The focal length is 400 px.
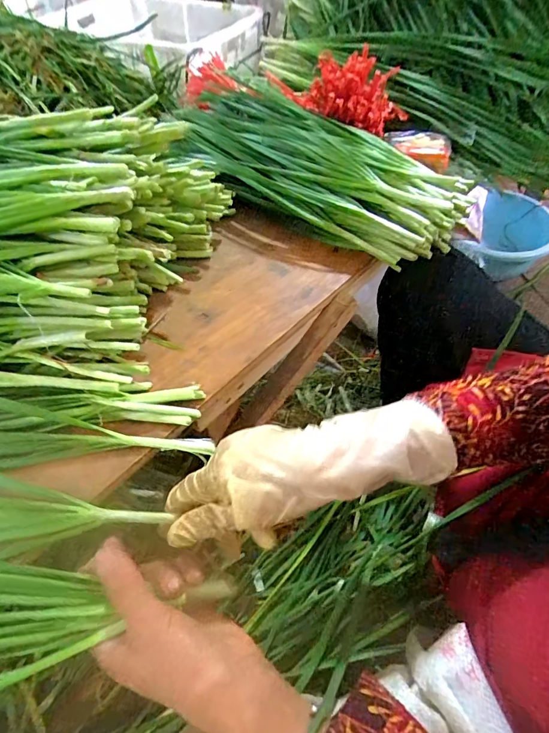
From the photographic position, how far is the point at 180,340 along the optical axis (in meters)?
0.372

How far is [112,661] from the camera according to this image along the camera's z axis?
0.754ft

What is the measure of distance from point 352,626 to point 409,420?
309mm

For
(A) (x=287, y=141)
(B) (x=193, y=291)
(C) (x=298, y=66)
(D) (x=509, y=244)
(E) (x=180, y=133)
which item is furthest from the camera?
(D) (x=509, y=244)

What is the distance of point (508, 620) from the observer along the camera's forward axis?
29.4 centimetres

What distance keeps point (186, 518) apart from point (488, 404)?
0.216 meters

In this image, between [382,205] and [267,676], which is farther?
[382,205]

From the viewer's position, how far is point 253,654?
0.765 feet

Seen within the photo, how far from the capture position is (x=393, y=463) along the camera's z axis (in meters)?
0.251

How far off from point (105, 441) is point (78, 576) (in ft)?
0.294

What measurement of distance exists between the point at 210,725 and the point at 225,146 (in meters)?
0.548

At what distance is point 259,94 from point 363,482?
54.7 centimetres

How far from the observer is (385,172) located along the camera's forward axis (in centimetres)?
41.8

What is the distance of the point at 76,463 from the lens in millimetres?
301

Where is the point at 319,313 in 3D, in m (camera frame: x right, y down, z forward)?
(0.044, -0.052, 0.396)

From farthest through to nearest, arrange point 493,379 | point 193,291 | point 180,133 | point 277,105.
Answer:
point 277,105
point 193,291
point 180,133
point 493,379

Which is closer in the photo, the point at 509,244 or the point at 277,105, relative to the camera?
the point at 277,105

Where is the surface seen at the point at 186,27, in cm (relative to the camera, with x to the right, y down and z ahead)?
(-36.7, -141.8, 169.3)

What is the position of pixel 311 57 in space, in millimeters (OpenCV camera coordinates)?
(60, -491, 643)

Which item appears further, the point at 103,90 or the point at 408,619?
the point at 103,90

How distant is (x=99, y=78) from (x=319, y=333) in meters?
0.838

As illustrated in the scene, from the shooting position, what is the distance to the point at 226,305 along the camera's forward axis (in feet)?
1.301

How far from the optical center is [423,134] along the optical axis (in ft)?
1.710
